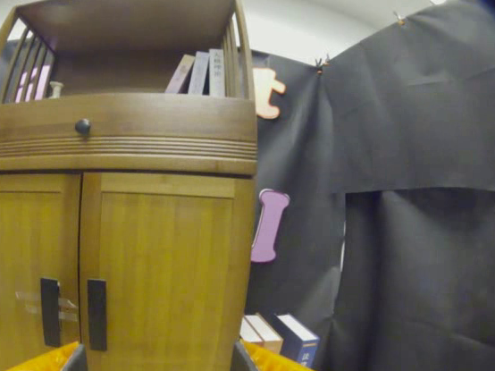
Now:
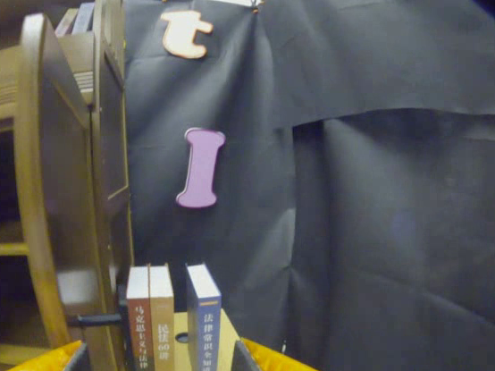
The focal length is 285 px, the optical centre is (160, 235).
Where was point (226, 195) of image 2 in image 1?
[282, 252]
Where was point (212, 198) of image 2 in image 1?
[272, 255]
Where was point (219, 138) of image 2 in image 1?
[285, 199]
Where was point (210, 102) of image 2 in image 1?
[280, 163]
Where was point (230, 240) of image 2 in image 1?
[279, 293]
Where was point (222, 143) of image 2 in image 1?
[287, 204]
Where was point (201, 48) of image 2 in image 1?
[276, 109]
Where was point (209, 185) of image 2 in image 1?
[272, 243]
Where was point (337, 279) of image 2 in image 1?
[378, 327]
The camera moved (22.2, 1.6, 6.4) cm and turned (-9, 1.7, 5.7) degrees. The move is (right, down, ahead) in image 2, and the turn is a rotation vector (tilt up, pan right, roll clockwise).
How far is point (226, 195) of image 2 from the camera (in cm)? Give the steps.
Match in image 1: (282, 252)
Lens distortion: too large to triangulate
Depth ≈ 99.5 cm
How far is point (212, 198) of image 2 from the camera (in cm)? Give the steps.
Match in image 1: (272, 255)
Lens distortion: too large to triangulate
Depth ≈ 98.9 cm
